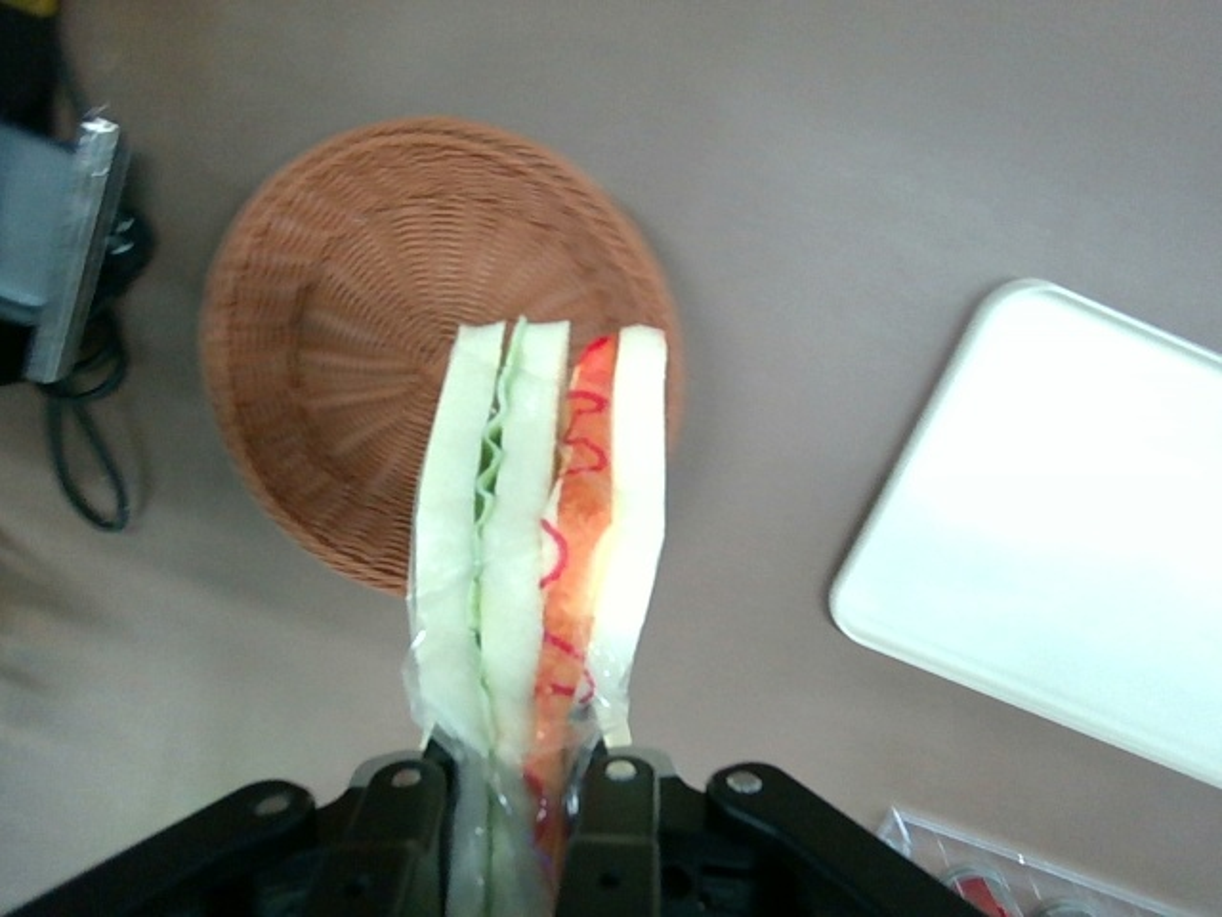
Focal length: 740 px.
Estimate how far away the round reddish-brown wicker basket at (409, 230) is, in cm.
46.0
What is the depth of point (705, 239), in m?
0.464
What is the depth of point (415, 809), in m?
0.106
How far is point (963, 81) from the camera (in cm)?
43.0
